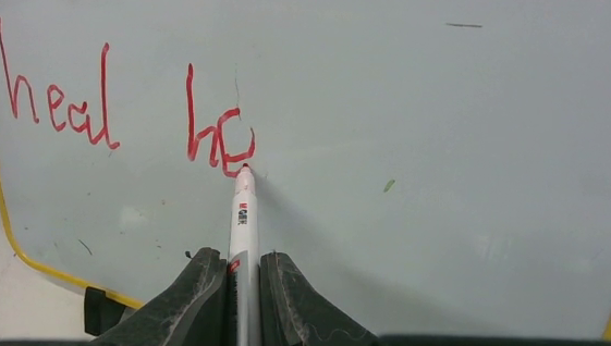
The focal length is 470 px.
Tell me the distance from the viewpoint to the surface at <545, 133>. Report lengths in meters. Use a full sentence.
Seen from the camera, the surface at <545, 133> lies at a depth of 0.166 m.

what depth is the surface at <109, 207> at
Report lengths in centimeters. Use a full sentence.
In this image, the depth of the surface at <109, 207> is roughly 26.1 cm.

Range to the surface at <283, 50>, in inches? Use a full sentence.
Measured from the camera, the surface at <283, 50> is 7.6 in away.

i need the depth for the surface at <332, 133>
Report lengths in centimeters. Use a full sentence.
The distance from the camera to the surface at <332, 133> is 19.5 cm.

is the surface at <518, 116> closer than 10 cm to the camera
no

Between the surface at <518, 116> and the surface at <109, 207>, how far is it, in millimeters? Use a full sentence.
The surface at <109, 207> and the surface at <518, 116> are 210 mm apart.

